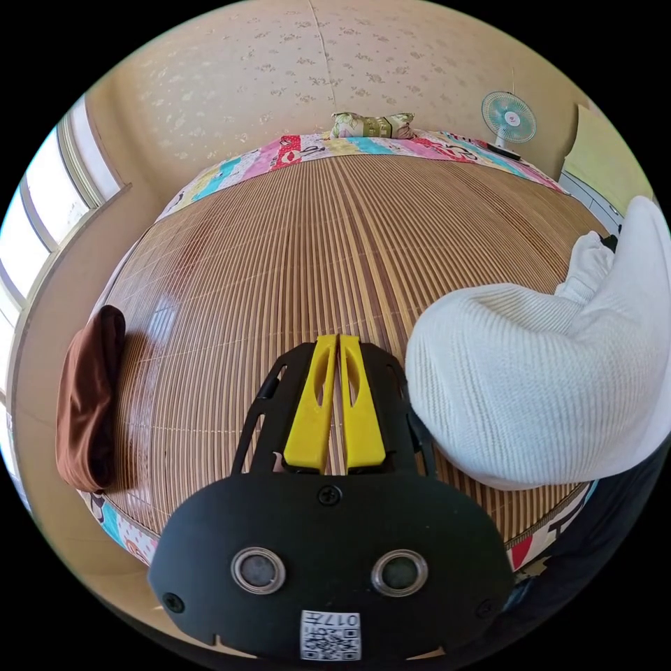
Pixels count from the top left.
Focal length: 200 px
closer one (point (205,433), point (436,190)):
point (205,433)
range point (436,190) to point (289,331) (centimetres):
41.9
depth to point (251,374) (centimetres):
18.8
farther target (point (164,346), point (179,430)):
point (164,346)
point (289,331) distance to camera (centimetres):
20.4
